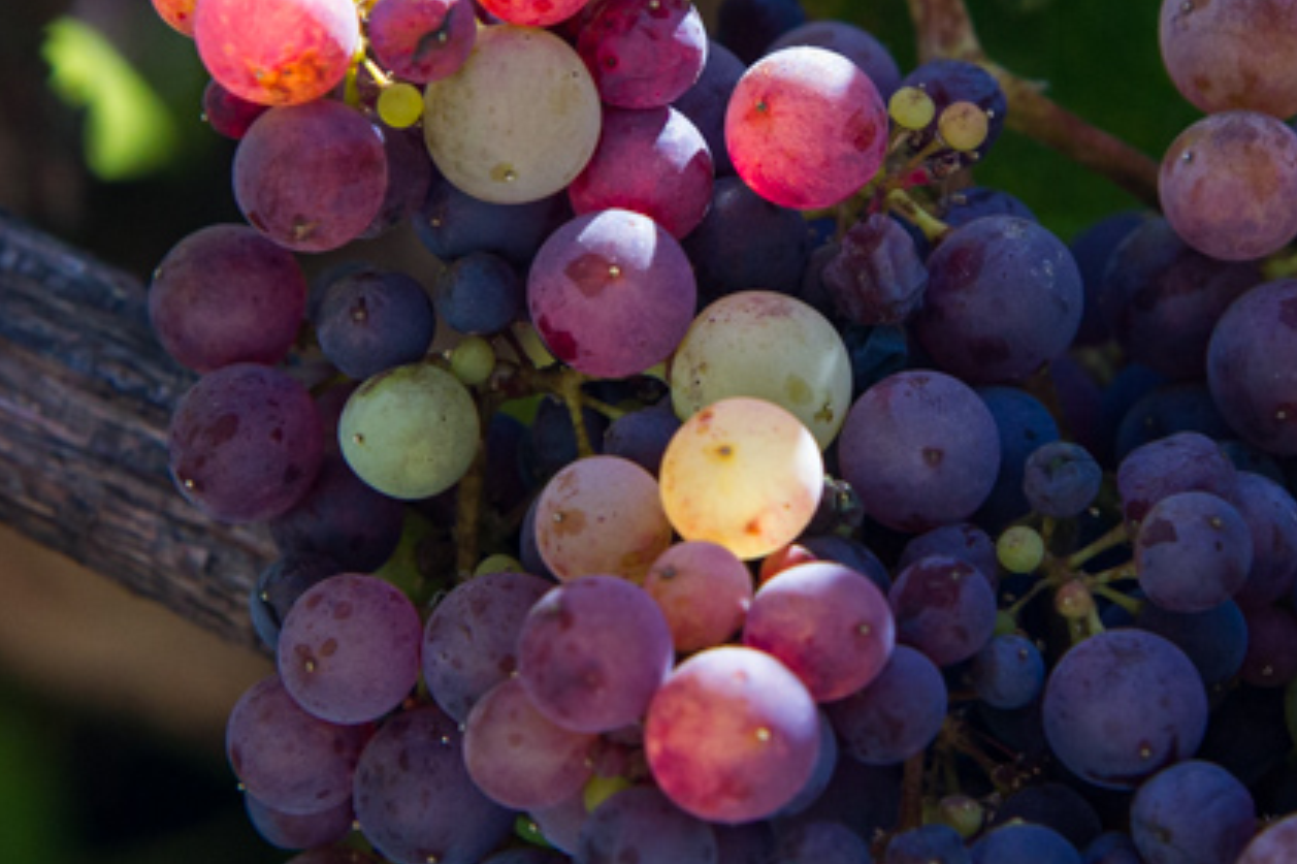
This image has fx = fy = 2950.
Taking depth into account, the point at (549, 41) and the pale green grape at (766, 360) are twenty-seven millimetres apart.
The pale green grape at (766, 360) lies at roughly two hundred three millimetres from the camera.
Along the camera's viewing axis, the point at (212, 562) is two hundred thirty-seven millimetres out.
